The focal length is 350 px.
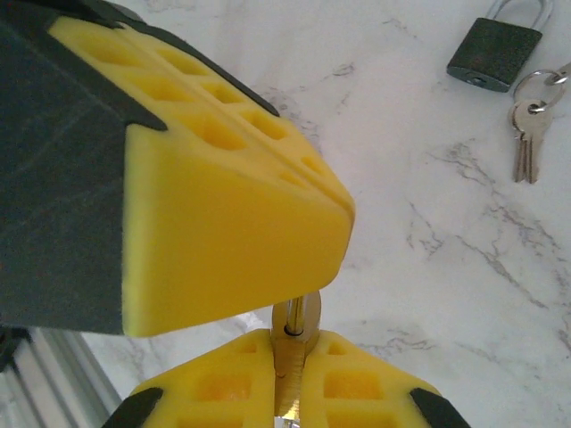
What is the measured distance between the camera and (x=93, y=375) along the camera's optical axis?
0.27m

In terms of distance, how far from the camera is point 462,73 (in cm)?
17.8

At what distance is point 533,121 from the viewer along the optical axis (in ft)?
0.54

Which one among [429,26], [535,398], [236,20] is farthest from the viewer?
[236,20]

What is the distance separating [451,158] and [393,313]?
8.6 cm

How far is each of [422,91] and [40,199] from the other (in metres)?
0.19

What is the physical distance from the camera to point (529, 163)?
164mm

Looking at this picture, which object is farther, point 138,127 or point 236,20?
point 236,20

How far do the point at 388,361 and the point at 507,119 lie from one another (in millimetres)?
135

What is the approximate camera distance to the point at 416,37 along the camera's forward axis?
0.654 feet

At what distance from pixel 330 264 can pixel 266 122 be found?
0.117 ft

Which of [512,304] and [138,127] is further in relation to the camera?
[512,304]

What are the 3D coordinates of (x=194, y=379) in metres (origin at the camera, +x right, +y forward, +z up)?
(-0.018, 0.068, -0.032)

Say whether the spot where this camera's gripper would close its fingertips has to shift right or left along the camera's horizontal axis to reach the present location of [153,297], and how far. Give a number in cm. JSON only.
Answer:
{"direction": "left", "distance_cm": 2.1}

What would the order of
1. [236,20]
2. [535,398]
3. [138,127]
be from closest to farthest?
[138,127] < [535,398] < [236,20]

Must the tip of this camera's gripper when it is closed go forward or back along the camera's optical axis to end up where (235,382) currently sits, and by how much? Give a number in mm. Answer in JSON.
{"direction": "back", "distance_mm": 23}

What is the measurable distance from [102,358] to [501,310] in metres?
0.27

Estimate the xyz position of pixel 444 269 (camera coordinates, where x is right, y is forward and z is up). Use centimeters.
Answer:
(7.9, 17.4, -2.6)

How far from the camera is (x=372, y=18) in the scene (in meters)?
0.21

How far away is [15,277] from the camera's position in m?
0.06

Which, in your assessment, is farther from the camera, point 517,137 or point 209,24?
point 209,24

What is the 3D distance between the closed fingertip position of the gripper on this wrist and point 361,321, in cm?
10.5

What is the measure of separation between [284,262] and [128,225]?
25 millimetres

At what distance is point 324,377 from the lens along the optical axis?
7.0 cm

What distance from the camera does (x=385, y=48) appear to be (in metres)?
0.21

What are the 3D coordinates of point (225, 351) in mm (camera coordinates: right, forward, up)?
(-14, 79, -30)

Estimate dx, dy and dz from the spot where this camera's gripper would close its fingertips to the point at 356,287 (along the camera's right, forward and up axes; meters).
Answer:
(0.038, 0.099, -0.003)
